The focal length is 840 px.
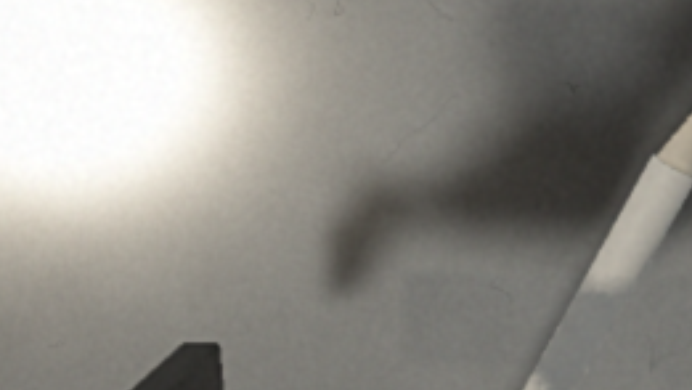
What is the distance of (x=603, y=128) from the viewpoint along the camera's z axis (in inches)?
6.00

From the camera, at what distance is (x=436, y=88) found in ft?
0.522

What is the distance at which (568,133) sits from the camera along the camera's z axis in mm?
154

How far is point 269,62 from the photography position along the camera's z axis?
166mm

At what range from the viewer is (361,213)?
0.550 feet

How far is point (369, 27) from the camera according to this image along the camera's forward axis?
6.30 inches

